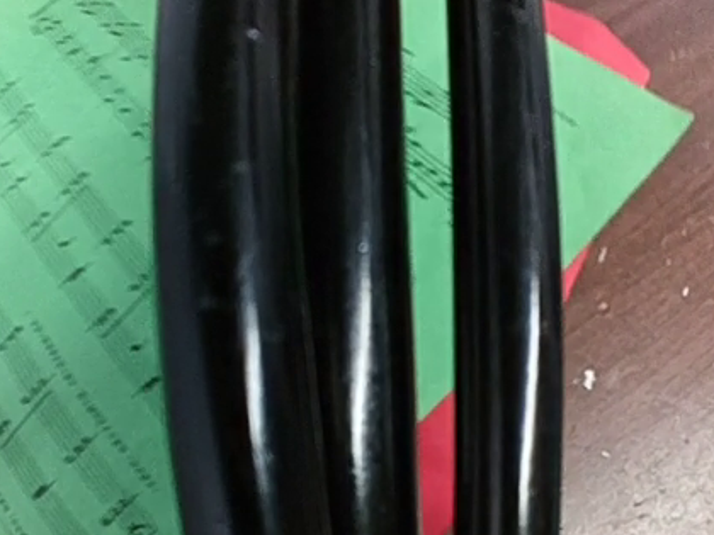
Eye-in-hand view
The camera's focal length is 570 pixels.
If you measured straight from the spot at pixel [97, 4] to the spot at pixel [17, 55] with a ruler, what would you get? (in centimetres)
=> 3.2
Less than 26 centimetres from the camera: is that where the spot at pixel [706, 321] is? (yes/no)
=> yes
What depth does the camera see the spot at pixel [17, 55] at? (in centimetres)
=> 16.7
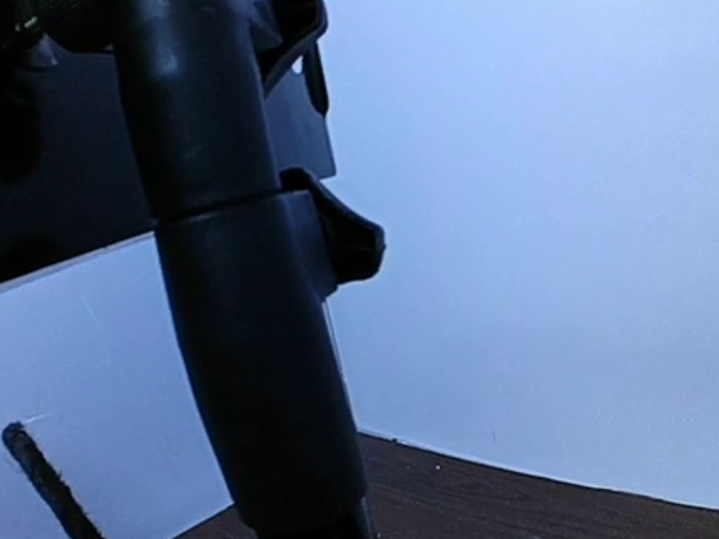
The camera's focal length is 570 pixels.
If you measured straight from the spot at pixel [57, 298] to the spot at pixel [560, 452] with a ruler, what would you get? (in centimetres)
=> 66.1
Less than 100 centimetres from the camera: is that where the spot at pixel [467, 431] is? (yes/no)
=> yes
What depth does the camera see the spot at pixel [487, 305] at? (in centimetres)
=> 68.1
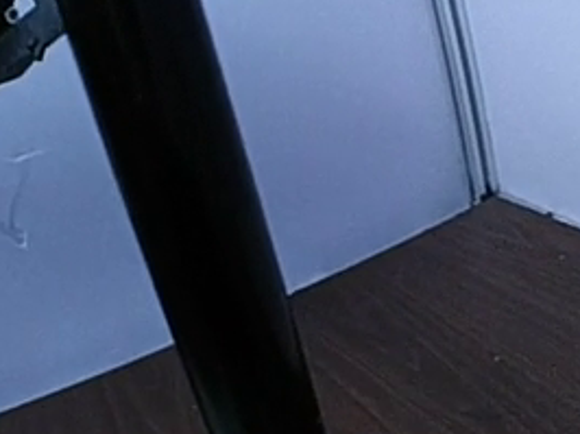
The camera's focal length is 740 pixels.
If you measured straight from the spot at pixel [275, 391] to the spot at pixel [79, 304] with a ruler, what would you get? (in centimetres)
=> 65.9
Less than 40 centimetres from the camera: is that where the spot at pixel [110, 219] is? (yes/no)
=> no
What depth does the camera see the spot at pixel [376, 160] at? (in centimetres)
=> 81.8
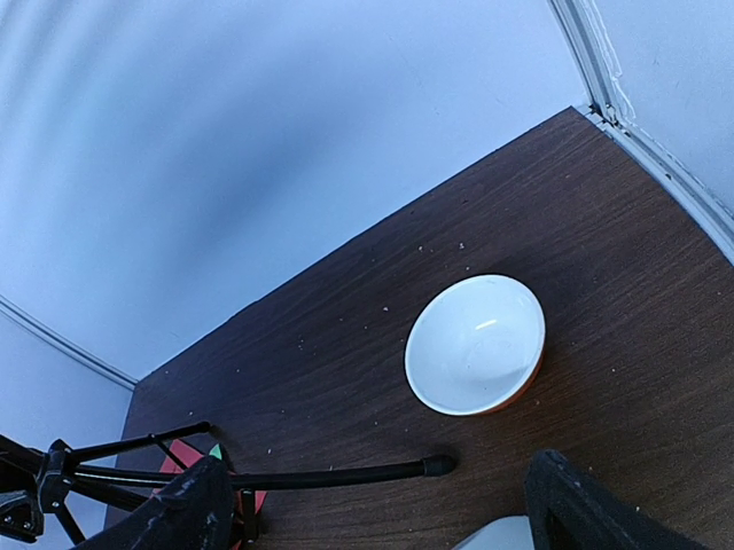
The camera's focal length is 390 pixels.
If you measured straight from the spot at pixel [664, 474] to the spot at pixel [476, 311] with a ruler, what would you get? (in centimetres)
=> 20.2
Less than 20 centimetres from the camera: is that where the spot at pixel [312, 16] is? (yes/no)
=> no
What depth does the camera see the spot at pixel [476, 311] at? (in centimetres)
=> 32.2
